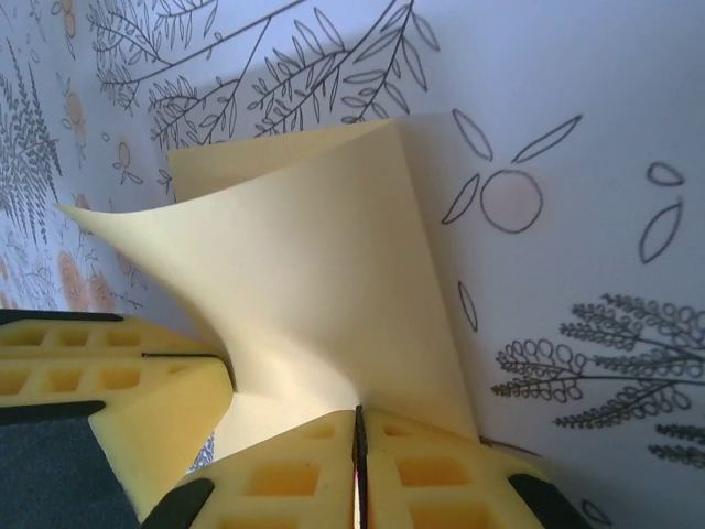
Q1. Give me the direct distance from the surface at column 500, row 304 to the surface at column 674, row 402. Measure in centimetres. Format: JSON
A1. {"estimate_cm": 2.5}

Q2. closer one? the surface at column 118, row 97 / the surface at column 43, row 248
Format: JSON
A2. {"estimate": "surface at column 118, row 97"}

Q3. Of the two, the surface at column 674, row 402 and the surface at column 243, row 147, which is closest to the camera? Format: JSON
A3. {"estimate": "surface at column 674, row 402"}

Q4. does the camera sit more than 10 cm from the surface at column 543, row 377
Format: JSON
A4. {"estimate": false}

